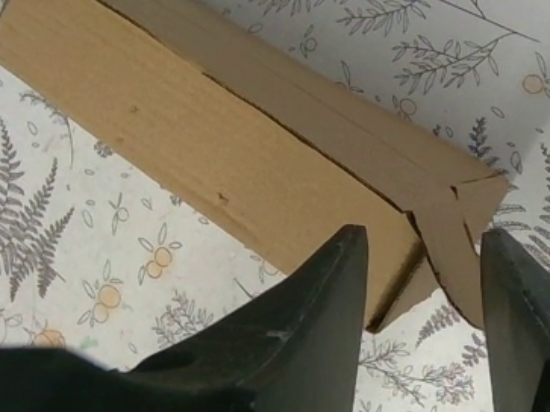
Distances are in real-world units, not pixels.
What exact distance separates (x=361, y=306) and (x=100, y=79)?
0.144 metres

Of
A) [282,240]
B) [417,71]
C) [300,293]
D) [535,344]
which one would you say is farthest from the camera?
[417,71]

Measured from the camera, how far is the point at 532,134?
261mm

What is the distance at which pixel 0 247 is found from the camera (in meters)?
0.388

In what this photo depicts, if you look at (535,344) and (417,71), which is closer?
(535,344)

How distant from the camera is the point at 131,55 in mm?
234

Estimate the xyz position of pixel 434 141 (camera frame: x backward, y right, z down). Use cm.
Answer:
(-26.4, 6.5, -2.6)

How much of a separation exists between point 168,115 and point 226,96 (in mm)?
23

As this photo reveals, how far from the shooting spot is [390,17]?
289mm

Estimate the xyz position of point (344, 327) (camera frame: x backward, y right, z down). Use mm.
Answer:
(-114, 12, 21)

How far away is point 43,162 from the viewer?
37.6cm

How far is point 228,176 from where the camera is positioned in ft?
0.723

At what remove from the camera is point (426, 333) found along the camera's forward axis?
0.283 m

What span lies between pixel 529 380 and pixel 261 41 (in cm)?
24.4

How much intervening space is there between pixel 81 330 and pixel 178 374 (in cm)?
30.5

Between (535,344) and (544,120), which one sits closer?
(535,344)

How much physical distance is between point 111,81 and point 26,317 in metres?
0.187

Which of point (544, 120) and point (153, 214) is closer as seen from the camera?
point (544, 120)

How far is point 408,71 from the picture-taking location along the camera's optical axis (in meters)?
0.286

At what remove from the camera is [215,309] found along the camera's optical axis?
1.083ft

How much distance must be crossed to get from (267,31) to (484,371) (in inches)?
7.30

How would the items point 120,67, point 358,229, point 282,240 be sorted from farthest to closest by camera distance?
point 120,67
point 282,240
point 358,229

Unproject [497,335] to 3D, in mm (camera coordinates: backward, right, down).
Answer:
(-113, 39, 23)
